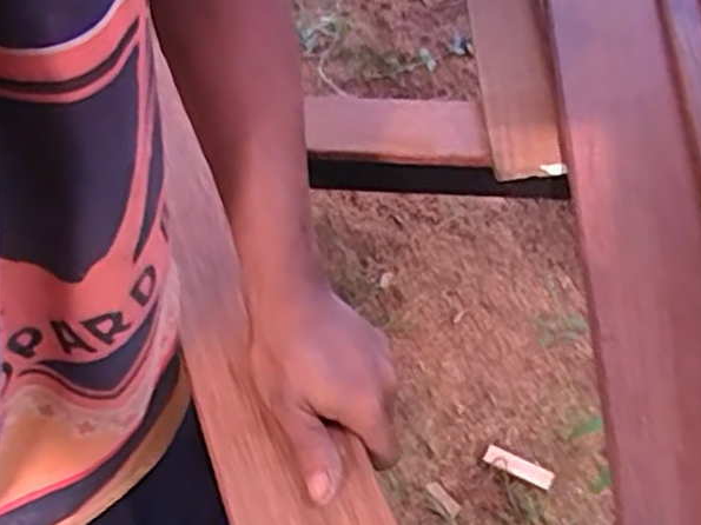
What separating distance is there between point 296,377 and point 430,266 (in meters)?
1.052

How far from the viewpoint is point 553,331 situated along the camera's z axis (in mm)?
1414

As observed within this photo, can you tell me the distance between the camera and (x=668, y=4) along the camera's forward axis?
635 mm

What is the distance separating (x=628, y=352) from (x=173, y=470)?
0.787 metres

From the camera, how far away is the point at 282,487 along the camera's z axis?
1.586 ft

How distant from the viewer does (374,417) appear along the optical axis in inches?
19.50

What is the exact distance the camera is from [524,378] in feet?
4.486

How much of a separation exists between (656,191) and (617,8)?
7.63 inches

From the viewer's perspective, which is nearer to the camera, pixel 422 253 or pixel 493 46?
pixel 493 46

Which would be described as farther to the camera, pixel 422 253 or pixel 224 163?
pixel 422 253

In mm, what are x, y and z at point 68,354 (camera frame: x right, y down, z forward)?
(-153, 50, 448)

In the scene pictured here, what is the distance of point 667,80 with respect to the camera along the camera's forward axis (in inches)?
23.77

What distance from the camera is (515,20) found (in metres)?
0.733

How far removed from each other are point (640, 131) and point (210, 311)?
1.074 ft

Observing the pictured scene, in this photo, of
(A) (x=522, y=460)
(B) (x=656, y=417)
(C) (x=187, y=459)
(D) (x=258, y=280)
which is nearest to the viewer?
(B) (x=656, y=417)

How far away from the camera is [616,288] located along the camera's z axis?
504 millimetres

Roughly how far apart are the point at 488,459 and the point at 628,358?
85.3 cm

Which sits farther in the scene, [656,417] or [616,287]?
[616,287]

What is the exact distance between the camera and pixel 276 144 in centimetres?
49.5

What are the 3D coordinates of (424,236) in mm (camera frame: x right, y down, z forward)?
(141, -50, 1564)

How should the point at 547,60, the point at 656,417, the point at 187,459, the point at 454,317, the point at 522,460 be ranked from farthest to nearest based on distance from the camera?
the point at 454,317 > the point at 522,460 > the point at 187,459 > the point at 547,60 > the point at 656,417

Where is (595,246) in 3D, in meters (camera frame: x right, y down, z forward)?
(0.156, -0.010, 0.526)

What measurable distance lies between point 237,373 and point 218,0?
9.08 inches
